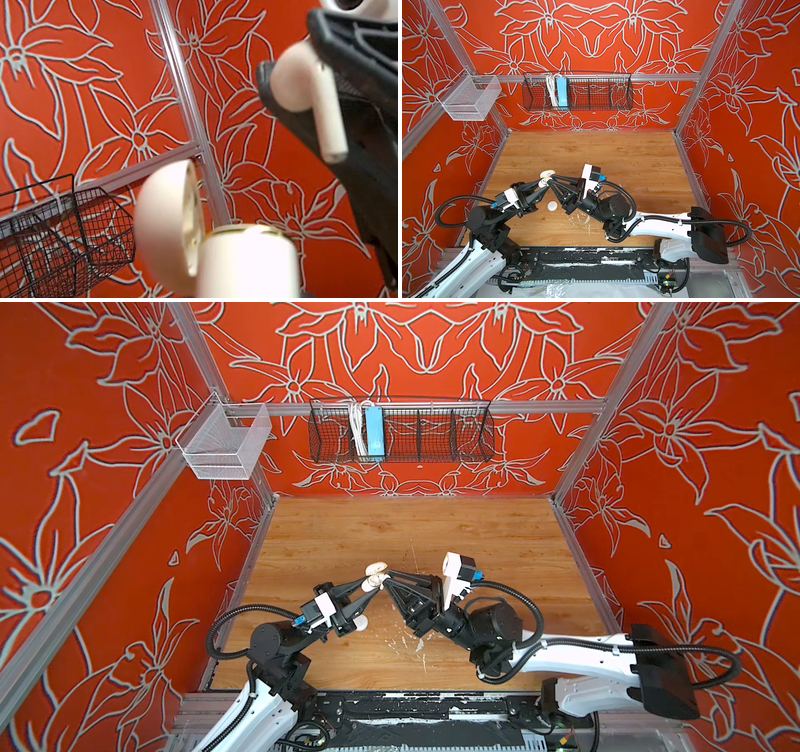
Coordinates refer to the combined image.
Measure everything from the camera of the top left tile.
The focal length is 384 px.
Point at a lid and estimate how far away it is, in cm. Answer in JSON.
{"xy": [168, 224], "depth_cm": 8.3}
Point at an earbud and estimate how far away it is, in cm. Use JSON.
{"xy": [302, 87], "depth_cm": 9.8}
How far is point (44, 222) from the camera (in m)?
0.649
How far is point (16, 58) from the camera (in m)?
0.703
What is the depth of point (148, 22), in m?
1.006
